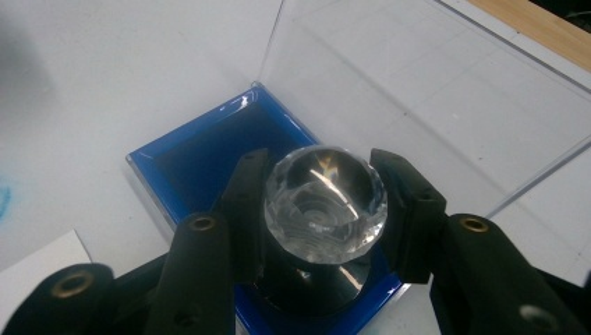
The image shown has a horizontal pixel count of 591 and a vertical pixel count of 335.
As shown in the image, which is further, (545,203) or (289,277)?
(545,203)

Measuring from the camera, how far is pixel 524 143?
0.197 meters

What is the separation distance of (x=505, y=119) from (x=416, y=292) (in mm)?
141

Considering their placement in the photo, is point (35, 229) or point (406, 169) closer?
point (406, 169)

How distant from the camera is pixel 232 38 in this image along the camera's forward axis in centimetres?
22.9

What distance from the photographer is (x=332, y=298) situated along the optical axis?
0.097m

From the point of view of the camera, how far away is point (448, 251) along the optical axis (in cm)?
6.7

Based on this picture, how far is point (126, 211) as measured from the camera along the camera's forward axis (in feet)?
0.512

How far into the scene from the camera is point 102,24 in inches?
8.94

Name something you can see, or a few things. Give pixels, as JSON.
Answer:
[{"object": "clear faceted knob", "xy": [324, 204]}]

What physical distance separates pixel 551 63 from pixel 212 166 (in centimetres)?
27.4

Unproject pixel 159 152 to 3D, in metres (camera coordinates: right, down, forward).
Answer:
(-0.070, -0.007, 0.157)

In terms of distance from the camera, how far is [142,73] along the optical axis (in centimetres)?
20.5

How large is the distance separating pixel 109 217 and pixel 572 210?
256 mm

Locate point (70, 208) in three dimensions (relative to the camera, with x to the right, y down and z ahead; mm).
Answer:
(-116, 21, 155)

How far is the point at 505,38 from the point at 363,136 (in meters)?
0.172

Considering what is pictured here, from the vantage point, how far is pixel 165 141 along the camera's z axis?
0.160m

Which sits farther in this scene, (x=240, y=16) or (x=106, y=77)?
(x=240, y=16)
